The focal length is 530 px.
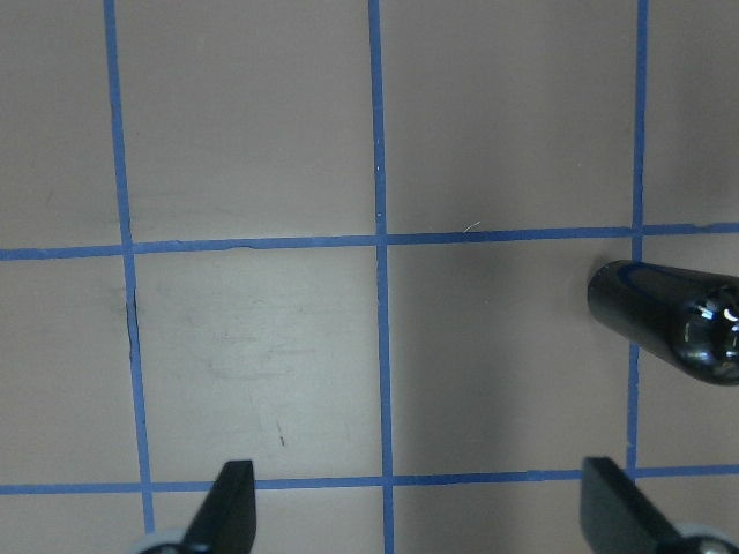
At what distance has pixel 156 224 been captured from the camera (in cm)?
50.4

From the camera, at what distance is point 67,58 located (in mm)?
488

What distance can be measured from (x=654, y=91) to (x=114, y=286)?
0.537 metres

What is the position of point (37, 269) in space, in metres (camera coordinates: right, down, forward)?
(-0.322, -0.006, 0.510)

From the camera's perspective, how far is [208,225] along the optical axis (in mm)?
504

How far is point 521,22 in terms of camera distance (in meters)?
0.483

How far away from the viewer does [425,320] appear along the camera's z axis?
51.3 cm

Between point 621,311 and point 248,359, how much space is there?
336mm

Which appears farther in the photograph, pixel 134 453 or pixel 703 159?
pixel 134 453

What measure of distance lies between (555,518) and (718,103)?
1.401ft

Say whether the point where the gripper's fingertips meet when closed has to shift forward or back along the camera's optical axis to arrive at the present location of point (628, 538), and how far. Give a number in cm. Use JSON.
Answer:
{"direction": "back", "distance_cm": 4.3}

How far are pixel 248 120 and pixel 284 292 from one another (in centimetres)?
16.3

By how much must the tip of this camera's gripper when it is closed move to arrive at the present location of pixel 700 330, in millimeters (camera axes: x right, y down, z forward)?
(193, -24, 175)

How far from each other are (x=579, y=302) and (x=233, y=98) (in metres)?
0.376

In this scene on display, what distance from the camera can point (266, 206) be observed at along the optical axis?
0.502 metres

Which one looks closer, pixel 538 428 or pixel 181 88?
pixel 181 88

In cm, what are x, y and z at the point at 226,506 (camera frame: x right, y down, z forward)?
(-3.4, 5.2, 12.1)

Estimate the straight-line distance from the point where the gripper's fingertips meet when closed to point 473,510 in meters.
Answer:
0.422

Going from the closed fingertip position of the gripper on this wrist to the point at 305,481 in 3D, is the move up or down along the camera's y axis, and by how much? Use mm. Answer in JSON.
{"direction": "down", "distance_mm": 146}

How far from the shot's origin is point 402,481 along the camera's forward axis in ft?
1.741

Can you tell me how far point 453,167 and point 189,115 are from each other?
0.248 m

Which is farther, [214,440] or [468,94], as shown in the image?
[214,440]

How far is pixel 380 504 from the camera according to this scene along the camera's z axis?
20.99 inches

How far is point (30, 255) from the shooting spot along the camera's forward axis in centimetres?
50.8

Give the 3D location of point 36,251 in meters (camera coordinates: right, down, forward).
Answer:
(-0.322, -0.024, 0.508)
